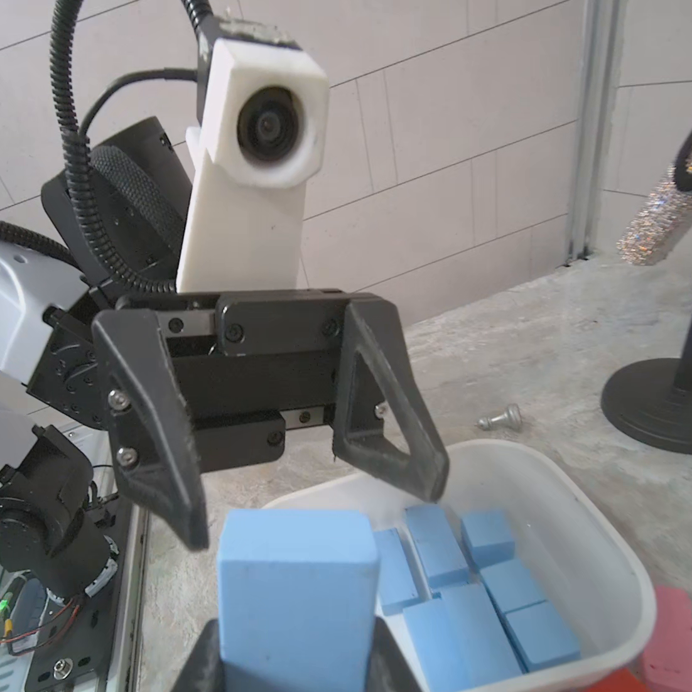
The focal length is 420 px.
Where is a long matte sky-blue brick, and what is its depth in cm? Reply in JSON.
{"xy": [277, 617], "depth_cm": 7.2}
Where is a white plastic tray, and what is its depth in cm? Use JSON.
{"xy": [591, 575], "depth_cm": 28.0}
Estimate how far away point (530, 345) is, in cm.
53.0
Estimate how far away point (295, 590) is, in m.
0.071
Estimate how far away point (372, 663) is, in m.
0.078
